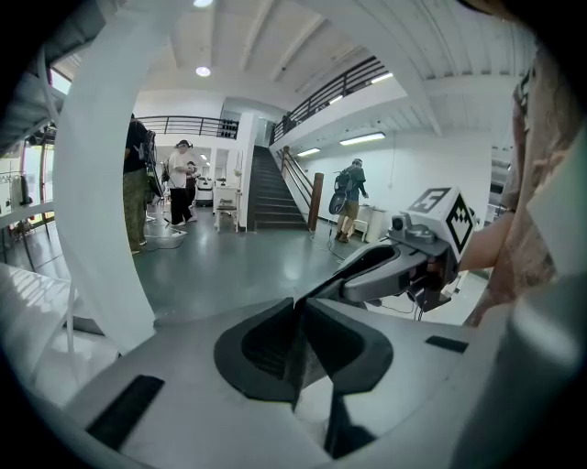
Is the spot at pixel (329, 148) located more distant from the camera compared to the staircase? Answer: yes
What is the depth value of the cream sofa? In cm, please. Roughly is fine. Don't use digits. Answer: cream sofa not visible
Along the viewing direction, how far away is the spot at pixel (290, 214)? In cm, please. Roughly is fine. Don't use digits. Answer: three hundred fourteen centimetres
